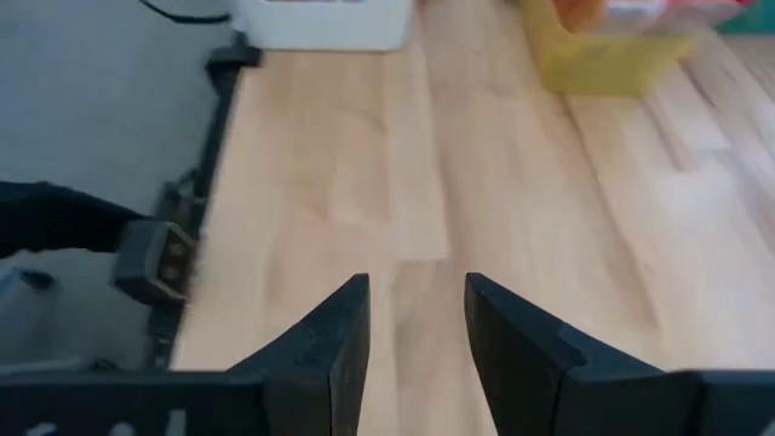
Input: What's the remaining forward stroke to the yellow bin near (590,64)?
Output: 291 millimeters
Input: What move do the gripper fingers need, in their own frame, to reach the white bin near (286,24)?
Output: Left 118 millimeters; up 105 millimeters; forward 376 millimeters
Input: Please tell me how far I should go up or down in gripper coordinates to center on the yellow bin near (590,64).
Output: Up 63 millimeters
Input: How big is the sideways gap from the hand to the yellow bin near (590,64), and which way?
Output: Right 178 millimeters
